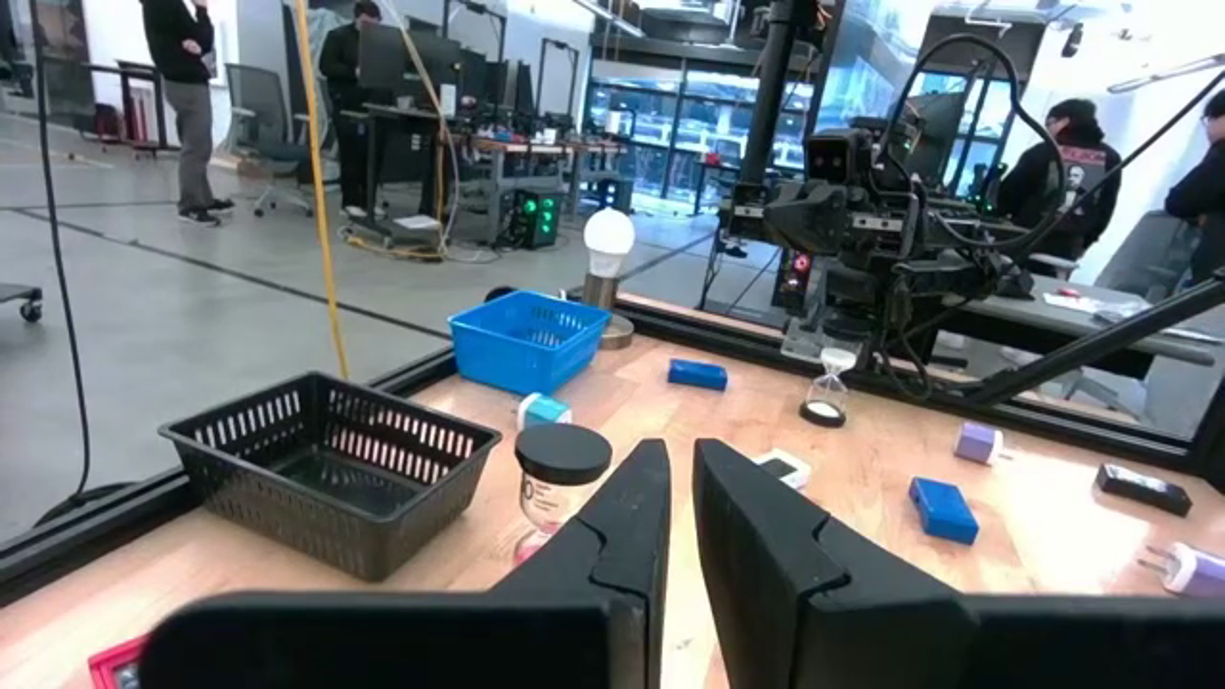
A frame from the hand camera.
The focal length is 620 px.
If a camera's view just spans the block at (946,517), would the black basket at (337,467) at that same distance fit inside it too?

no

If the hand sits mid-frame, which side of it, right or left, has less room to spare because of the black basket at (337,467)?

left

